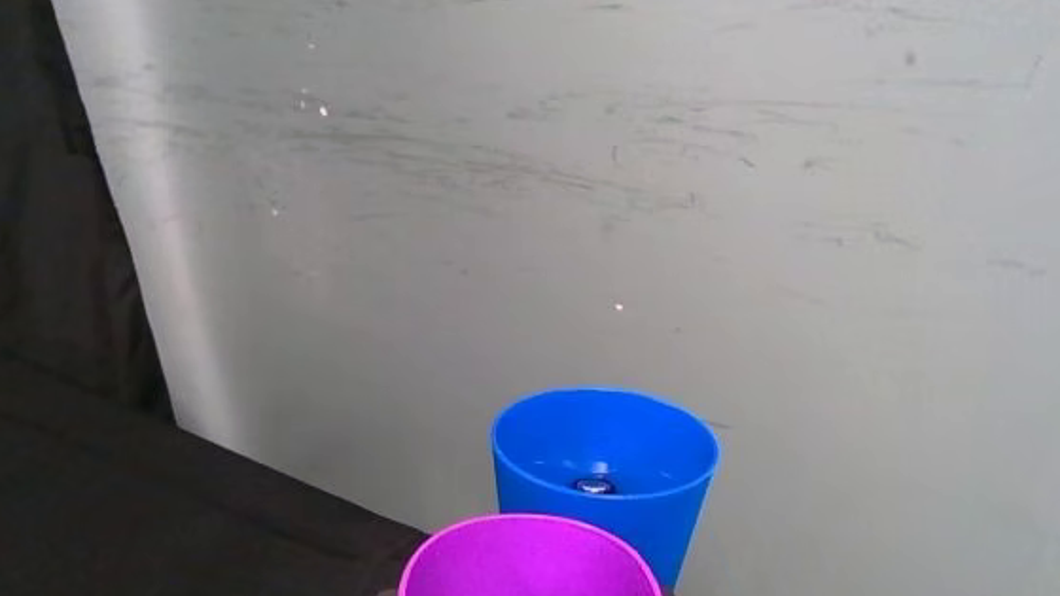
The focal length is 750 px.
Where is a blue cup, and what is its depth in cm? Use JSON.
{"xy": [612, 458], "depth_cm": 23.7}
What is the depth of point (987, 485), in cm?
54.7
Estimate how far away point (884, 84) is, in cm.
48.1
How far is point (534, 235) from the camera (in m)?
0.666
